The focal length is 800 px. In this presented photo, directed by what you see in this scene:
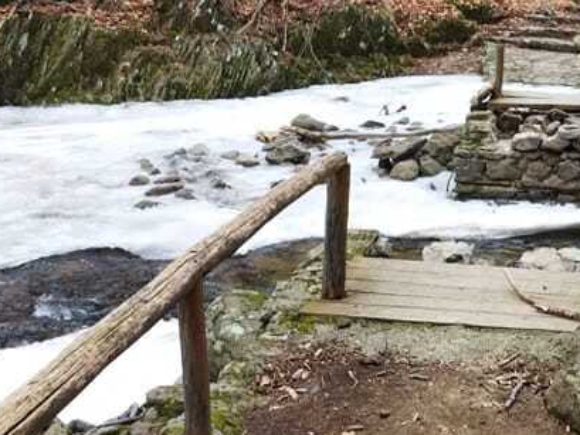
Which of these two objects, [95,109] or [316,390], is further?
[95,109]

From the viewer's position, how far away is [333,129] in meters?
12.0

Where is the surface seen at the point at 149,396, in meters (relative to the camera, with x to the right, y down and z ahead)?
(-0.81, 1.06, 5.10)

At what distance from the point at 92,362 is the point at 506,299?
10.4ft

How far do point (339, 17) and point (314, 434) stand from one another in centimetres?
1171

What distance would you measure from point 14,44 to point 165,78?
7.32 ft

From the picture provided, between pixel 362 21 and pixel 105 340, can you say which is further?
pixel 362 21

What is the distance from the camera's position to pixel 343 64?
48.0 ft

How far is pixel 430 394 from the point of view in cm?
419

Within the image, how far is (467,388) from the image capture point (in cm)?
420

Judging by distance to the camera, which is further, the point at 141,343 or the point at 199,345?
the point at 141,343

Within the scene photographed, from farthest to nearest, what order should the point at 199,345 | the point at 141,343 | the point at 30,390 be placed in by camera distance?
1. the point at 141,343
2. the point at 199,345
3. the point at 30,390

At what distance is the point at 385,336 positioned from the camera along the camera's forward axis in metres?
4.75

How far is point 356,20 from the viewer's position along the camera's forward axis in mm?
14774

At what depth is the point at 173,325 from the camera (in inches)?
285

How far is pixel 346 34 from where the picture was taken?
1469 cm

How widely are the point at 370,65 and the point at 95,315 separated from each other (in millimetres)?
8759

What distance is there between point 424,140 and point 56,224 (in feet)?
15.7

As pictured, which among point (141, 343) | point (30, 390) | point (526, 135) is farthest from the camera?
point (526, 135)

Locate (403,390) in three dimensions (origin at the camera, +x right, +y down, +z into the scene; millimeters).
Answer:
(602, 902, 4248)

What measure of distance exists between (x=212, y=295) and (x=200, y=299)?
4464 mm

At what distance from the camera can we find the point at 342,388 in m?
4.31

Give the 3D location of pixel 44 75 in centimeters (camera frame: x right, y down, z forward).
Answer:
(-369, -220, 1290)
